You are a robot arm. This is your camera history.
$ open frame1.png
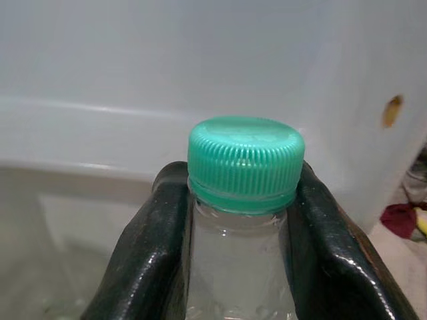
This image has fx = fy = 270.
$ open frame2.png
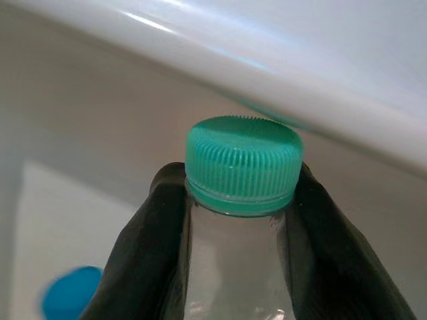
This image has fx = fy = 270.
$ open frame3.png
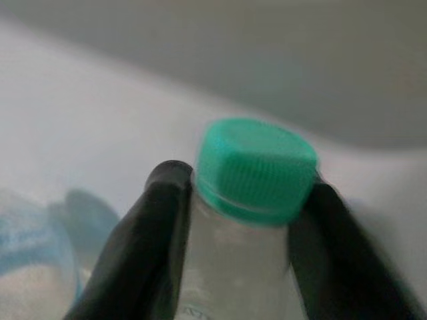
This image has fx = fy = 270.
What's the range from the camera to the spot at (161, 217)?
6.2 cm from the camera.
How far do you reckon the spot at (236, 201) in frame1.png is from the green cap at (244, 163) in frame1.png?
Straight line: 1.0 cm.
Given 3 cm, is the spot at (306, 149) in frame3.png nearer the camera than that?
nope
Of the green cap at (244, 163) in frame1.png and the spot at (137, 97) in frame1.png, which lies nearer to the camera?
The green cap at (244, 163) in frame1.png is closer.
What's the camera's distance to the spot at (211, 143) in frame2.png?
The spot at (211, 143) in frame2.png sits about 6.4 cm away.
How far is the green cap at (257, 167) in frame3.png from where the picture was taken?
It's about 6.4 cm away.
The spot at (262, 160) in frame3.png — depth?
Estimated at 6.4 cm.
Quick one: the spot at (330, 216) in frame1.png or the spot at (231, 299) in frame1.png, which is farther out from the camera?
That's the spot at (231, 299) in frame1.png.
